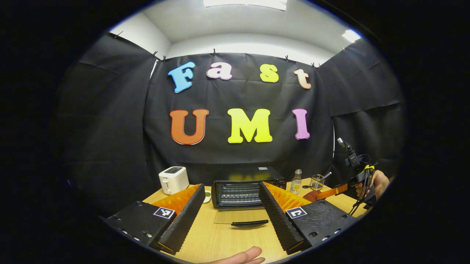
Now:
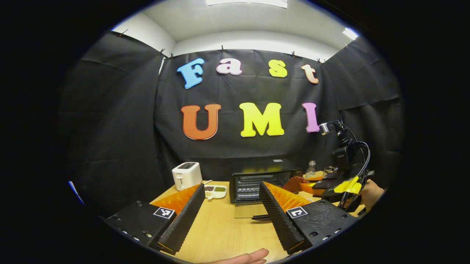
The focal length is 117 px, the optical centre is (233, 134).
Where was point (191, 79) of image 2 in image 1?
[181, 83]
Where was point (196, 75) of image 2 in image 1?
[186, 79]
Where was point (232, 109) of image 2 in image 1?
[220, 115]
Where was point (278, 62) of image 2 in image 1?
[270, 67]
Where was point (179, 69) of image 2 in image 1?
[170, 73]
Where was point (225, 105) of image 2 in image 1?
[213, 110]
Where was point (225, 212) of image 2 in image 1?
[208, 217]
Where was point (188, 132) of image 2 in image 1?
[176, 137]
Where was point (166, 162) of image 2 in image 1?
[154, 165]
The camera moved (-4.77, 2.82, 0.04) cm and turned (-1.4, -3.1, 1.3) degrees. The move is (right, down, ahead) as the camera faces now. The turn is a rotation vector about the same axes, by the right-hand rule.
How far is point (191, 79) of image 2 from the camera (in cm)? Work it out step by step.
Match in image 1: (181, 83)
Lens distortion: too large to triangulate
Depth ≈ 85.6 cm
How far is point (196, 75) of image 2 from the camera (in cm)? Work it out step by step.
Match in image 1: (186, 79)
Lens distortion: too large to triangulate
Depth ≈ 86.7 cm
